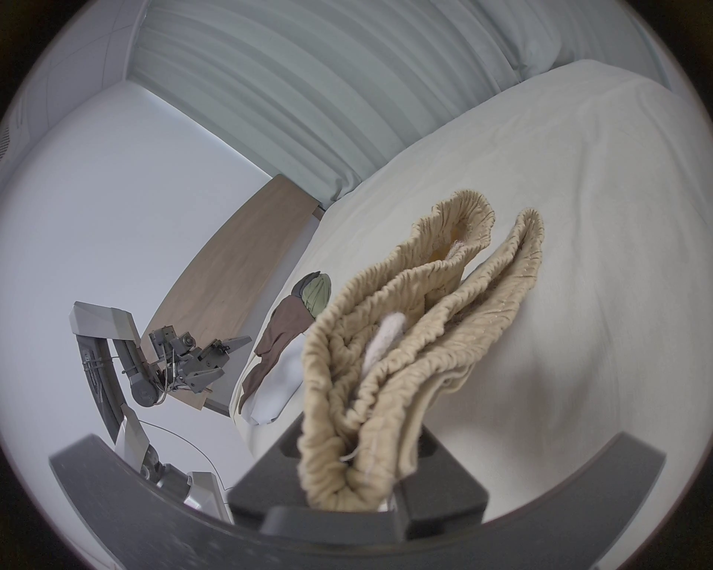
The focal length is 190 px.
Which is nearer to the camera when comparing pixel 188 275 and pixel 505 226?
pixel 505 226

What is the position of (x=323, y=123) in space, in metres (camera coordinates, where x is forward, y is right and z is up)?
(0.942, -0.197, 0.976)

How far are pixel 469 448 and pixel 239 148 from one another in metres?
1.77

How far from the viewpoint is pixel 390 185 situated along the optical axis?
0.72 m

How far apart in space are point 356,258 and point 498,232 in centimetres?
37.9

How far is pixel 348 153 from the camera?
1.08m

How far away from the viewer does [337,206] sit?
1.23 metres

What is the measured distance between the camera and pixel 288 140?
103.6cm

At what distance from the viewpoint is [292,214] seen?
1.25 metres

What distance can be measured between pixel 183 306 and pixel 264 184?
1.00 meters

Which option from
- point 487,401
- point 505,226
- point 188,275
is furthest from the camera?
point 188,275

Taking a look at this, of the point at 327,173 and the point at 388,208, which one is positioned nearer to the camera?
the point at 388,208

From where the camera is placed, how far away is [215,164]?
1011 millimetres

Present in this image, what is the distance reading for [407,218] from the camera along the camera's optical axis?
0.47m

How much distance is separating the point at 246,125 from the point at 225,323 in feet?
4.16

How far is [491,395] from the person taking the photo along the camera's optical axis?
150 mm

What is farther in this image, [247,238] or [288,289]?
[247,238]

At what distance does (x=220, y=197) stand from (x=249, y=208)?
0.727ft

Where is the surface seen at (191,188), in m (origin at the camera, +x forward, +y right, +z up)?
(0.880, -1.015, 0.600)

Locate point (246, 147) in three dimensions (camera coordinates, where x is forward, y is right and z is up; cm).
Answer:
(107.3, -77.7, 98.6)

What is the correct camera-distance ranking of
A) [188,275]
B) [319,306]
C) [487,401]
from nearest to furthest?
[487,401] → [319,306] → [188,275]

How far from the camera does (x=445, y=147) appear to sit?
0.57 meters

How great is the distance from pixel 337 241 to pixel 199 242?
0.80m
